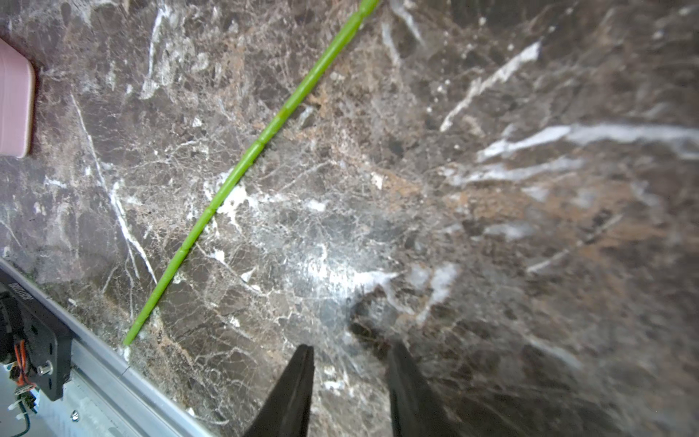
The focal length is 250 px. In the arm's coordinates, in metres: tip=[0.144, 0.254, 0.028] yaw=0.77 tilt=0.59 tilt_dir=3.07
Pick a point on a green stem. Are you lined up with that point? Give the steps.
Green stem: pixel (350, 28)
Going straight down, the gripper lands at: (366, 334)
Gap right in the picture ≈ -0.005 m
Gap up in the picture ≈ 0.124 m
Picture right, in the arm's axes = (cos(yaw), sin(yaw)) = (cos(0.77), sin(0.77)) = (0.718, 0.696)
Picture up, in the arm's axes = (-sin(yaw), cos(yaw)) = (-0.696, 0.718)
Move = gap right × picture right + gap up × picture up = -0.005 × (0.718, 0.696) + 0.124 × (-0.696, 0.718) = (-0.090, 0.086) m
New position = tip + move = (0.144, 0.254) + (-0.090, 0.086) = (0.054, 0.340) m
Distance to move = √((-0.090)² + 0.086²) = 0.124 m
Lined up (within 0.02 m)? 0.124 ≥ 0.02, so no
